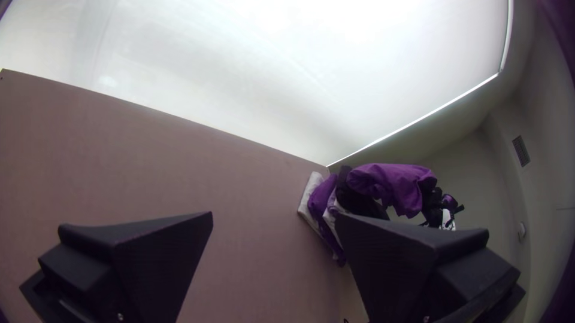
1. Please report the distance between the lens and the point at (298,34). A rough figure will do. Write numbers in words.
Forty-four centimetres.
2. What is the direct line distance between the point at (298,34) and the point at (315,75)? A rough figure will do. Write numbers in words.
Sixteen centimetres.
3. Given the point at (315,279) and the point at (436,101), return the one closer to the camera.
The point at (315,279).
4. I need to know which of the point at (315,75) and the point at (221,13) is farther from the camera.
The point at (315,75).
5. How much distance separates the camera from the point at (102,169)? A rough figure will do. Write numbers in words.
Twenty-six centimetres.
